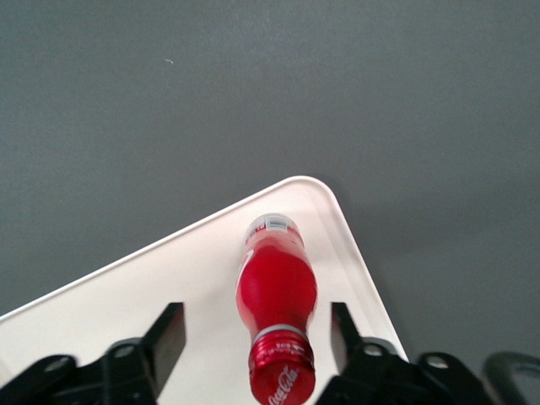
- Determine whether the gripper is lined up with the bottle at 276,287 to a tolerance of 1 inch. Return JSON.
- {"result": true}
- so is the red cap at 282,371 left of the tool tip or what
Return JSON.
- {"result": false}
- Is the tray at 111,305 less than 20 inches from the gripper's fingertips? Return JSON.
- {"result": true}
